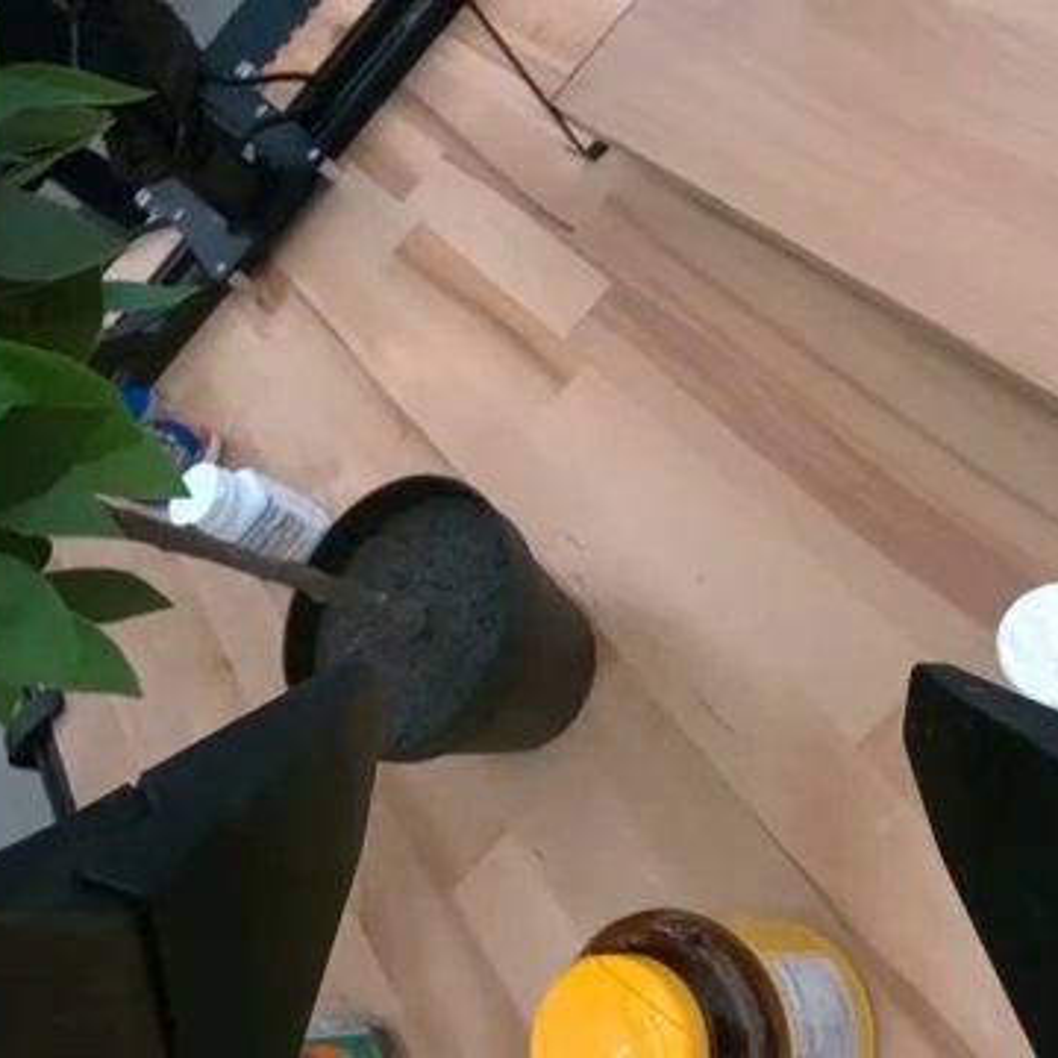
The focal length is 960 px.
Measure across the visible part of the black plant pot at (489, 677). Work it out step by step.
Actual span ~ 13.7 cm
Edges: (324, 541), (564, 730)
Apparent span = sqrt((564 - 324)**2 + (730 - 541)**2) = 305 px
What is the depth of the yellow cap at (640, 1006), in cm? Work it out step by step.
Actual span ~ 4.2 cm
Edges: (542, 1006), (697, 1006)
Apparent span = 697 - 542 = 155 px
Distance = focal length * actual span / apparent span = 960 * 4.2 / 155 = 26.0 cm
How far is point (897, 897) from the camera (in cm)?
34.7
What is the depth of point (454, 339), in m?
0.58
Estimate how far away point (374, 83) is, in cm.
70.4
